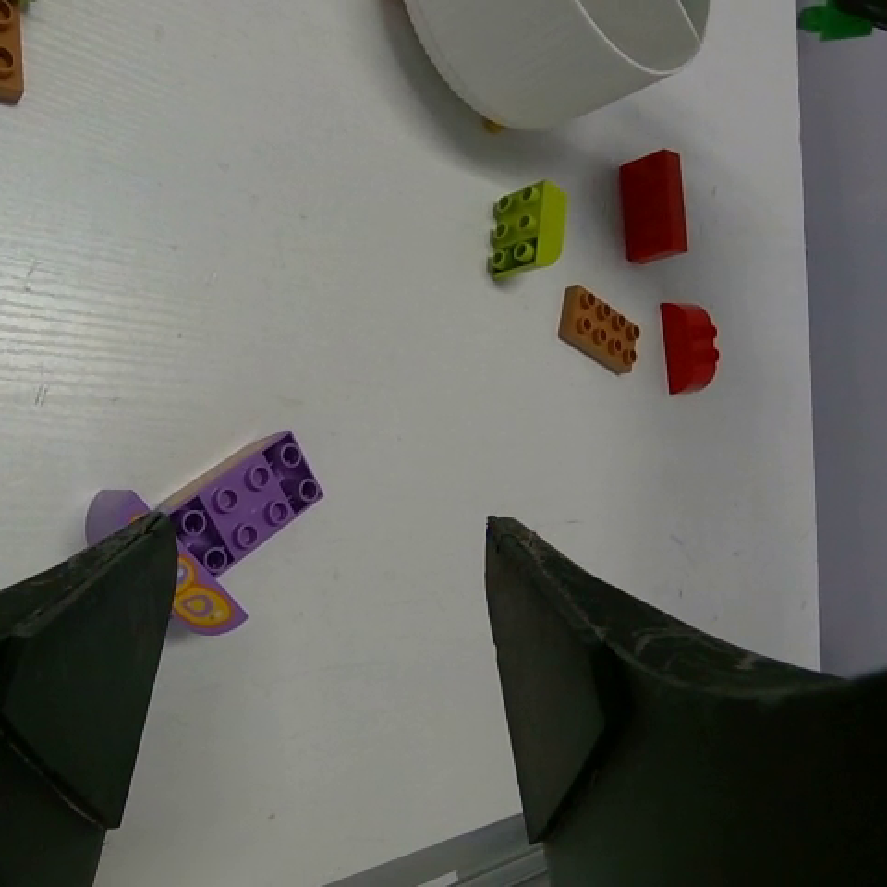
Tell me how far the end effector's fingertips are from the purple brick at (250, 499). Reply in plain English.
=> The fingertips are 0.133 metres from the purple brick at (250, 499).
